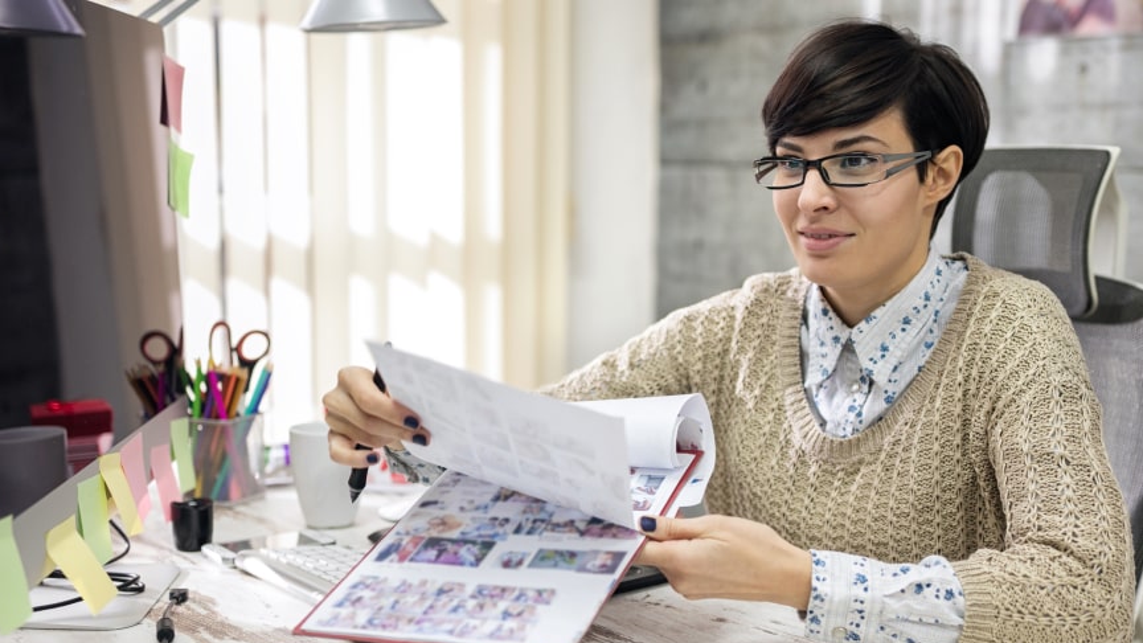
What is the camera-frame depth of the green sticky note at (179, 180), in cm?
155.0
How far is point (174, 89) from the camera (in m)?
1.518
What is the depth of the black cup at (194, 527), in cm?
155.0
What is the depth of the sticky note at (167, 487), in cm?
152.7
